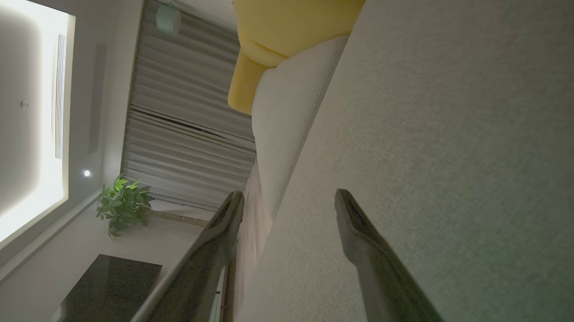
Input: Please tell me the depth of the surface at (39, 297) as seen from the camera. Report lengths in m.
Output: 1.91 m
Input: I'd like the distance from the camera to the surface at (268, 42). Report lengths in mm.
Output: 1241 mm
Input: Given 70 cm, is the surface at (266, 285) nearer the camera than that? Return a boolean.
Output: true
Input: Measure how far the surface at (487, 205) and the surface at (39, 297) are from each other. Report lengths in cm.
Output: 332 cm
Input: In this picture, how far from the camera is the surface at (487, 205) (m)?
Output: 0.11 m
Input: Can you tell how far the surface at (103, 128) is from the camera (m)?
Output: 3.35 m
